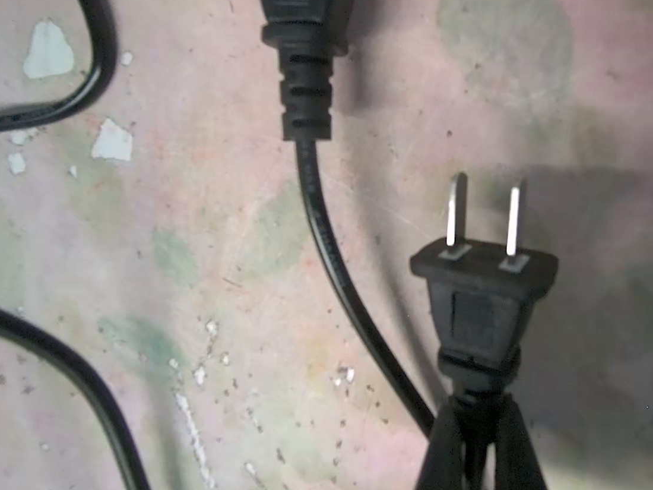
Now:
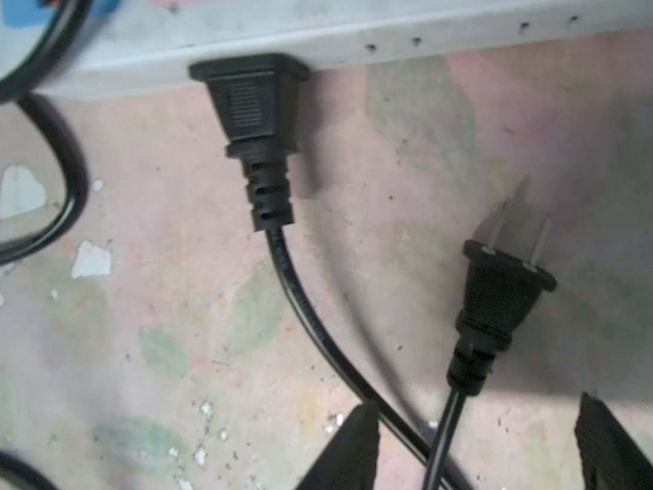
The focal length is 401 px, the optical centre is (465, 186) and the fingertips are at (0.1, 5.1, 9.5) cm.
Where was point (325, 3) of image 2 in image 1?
out of view
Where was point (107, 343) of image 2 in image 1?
[120, 234]
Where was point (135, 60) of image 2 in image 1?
out of view
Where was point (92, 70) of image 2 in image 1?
out of view
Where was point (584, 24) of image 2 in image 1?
out of view
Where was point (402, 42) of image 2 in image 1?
out of view
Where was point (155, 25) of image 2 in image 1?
out of view
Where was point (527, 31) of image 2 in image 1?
out of view
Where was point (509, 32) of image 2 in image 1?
out of view
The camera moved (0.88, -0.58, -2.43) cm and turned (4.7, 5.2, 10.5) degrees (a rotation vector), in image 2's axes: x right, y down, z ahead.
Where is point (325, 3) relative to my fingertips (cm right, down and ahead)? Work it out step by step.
Match in image 1: out of view, so can't triangulate
Depth ≈ 9.7 cm
Right of the camera ≈ -3.4 cm
Down from the camera ≈ -4.2 cm
From the fingertips = (right, down, depth) − fingertips = (-3.4, -4.2, 9.7) − (0.1, 5.1, 9.5) = (-3.5, -9.3, 0.2) cm
Between the fingers? no
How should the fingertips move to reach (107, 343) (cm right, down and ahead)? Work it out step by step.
Match in image 1: (120, 234)
Lens distortion: small
Corrected for the turn = (120, 234) rotated by (-4.7, -5.2, -10.5) degrees = (63, 346)
Parallax in x = 63 − 107 = -44 px
Pixels from centre = 63 − 465 = -402 px
Depth = (focal length × move right − pixels from centre × move ahead) ÷ parallax = (401 × 0.88 − (-402) × (-2.43)) ÷ (-44) = (352.88 − 976.86) ÷ (-44) = -623.98 ÷ (-44) = 14.2 cm
Right of the camera ≈ -12.8 cm
Down from the camera ≈ 5.2 cm
From the fingertips = (right, down, depth) − fingertips = (-12.8, 5.2, 14.2) − (0.1, 5.1, 9.5) = (-12.9, 0.1, 4.7) cm
Between the fingers? no
